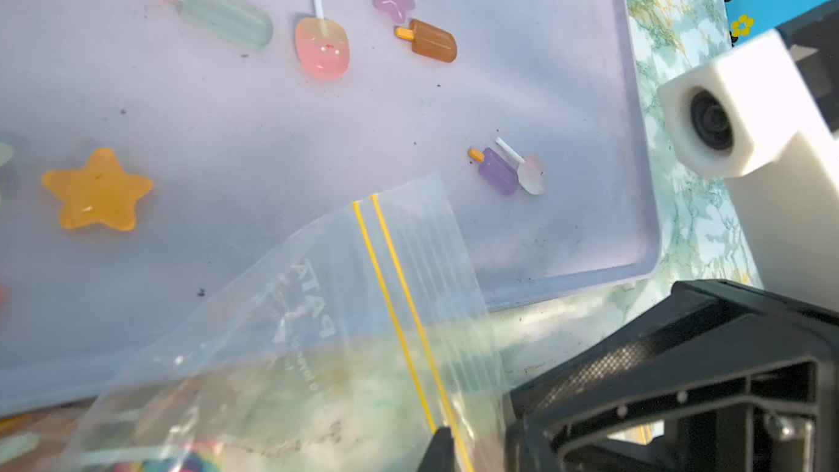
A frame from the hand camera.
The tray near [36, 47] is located 158 mm from the end effector's fingertips.
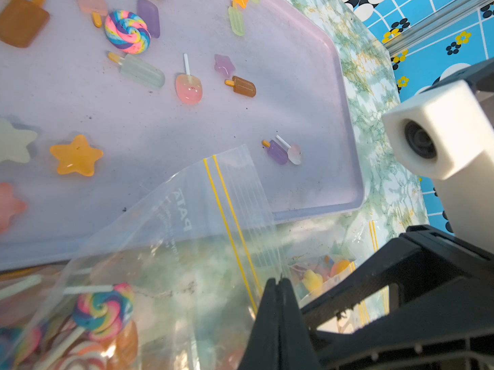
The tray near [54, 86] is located 162 mm from the end effector's fingertips.
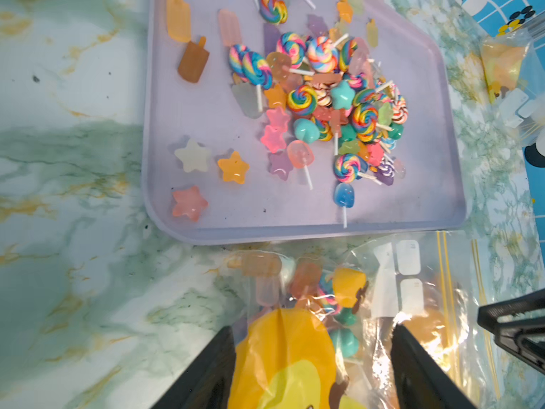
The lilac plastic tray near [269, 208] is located 112 mm from the end effector's fingertips.
